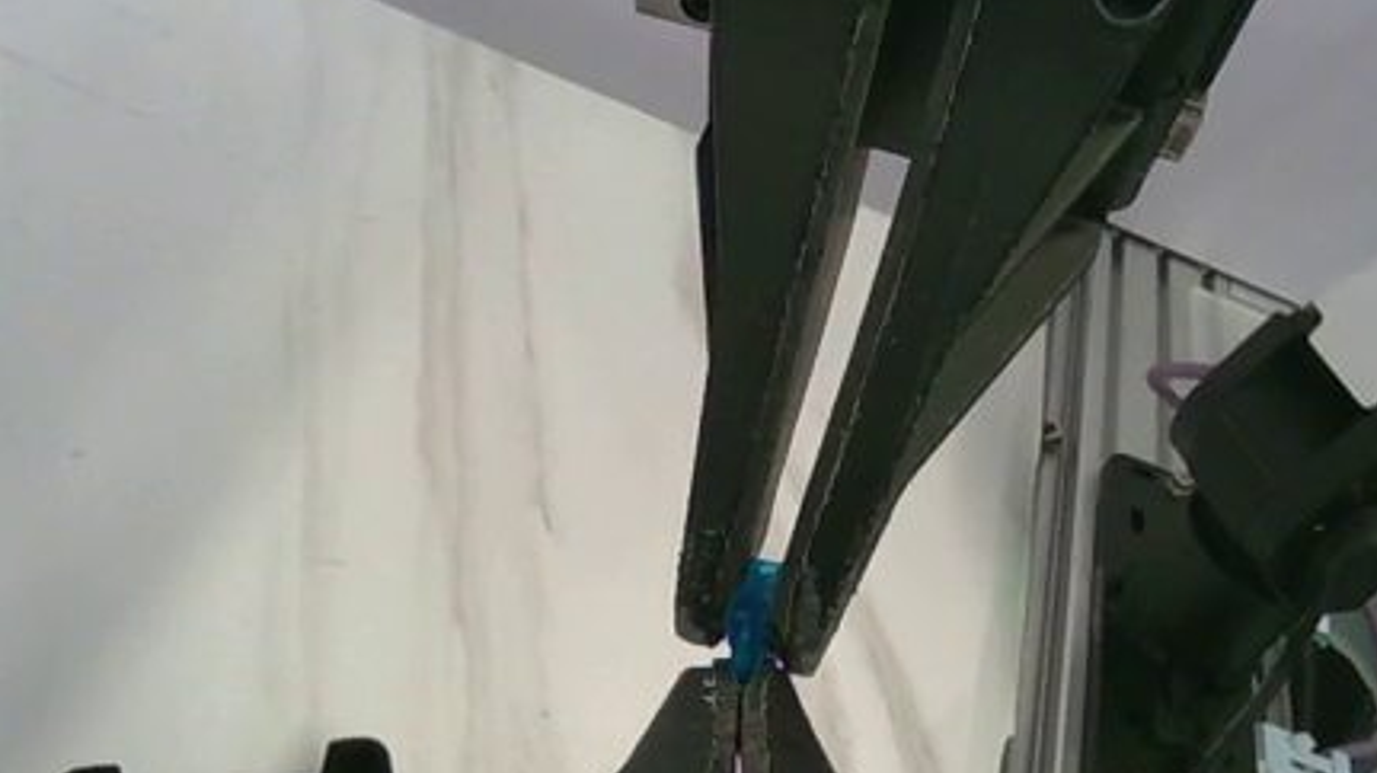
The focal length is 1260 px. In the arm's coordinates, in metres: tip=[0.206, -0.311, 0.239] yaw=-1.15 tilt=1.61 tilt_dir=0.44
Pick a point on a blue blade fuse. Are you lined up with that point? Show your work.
Blue blade fuse: at (749, 624)
Where the gripper would land if it went straight down: (685, 685)
Offset right in the picture: about 0.004 m
Offset up in the picture: about -0.001 m
Picture right, in the arm's axes = (cos(yaw), sin(yaw)) = (cos(-1.15), sin(-1.15)) = (0.408, -0.913)
Picture up, in the arm's axes = (-sin(yaw), cos(yaw)) = (0.913, 0.408)
Move = offset right * picture right + offset up * picture up = 0.004 * (0.408, -0.913) + (-0.001) * (0.913, 0.408) = (0.001, -0.004) m
New position = tip + move = (0.206, -0.311) + (0.001, -0.004) = (0.207, -0.315) m
Length of the move = sqrt(0.001^2 + (-0.004)^2) = 0.004 m
Lined up (within 0.02 m)? 0.004 < 0.02, so yes
